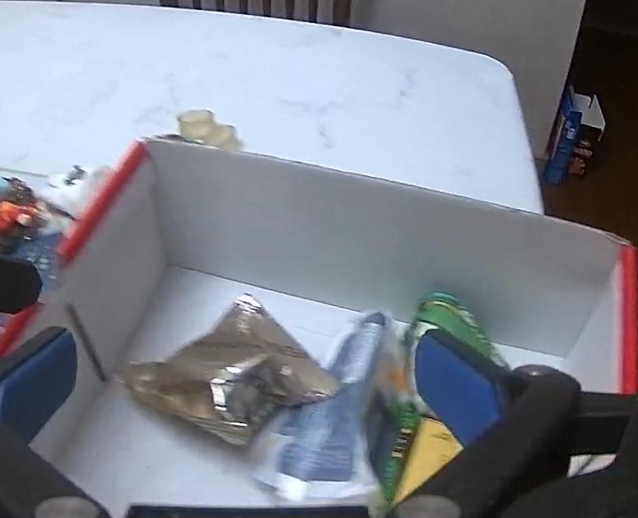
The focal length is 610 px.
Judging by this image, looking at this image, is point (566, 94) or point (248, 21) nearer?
point (248, 21)

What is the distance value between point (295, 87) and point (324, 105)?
0.039 meters

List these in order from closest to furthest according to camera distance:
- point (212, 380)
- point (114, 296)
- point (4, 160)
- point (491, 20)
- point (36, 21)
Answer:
point (212, 380), point (114, 296), point (4, 160), point (36, 21), point (491, 20)

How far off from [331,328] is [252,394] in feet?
0.297

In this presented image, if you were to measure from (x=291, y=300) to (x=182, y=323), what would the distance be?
7.2cm

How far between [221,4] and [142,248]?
1072 mm

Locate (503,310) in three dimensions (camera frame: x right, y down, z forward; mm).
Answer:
(111, 32, 358)

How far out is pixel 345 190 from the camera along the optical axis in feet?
1.077

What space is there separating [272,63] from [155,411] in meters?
0.380

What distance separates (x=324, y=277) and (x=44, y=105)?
1.156ft

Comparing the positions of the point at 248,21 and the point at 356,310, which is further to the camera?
the point at 248,21

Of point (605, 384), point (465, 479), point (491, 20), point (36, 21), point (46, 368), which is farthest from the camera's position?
point (491, 20)

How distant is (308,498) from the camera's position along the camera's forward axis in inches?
10.93

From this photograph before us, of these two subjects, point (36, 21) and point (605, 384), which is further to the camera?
point (36, 21)

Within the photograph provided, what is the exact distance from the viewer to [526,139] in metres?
0.524

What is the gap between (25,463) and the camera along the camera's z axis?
0.063m

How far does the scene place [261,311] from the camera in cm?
37.9

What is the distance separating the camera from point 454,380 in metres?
0.114

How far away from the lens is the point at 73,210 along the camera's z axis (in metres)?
0.429

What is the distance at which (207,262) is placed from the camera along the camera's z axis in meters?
0.404

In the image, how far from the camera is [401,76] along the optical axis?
0.581 metres

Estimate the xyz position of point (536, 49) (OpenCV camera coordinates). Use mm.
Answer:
(523, -478, 1324)

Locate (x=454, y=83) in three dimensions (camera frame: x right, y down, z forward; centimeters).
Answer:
(13.6, -16.9, 57.6)
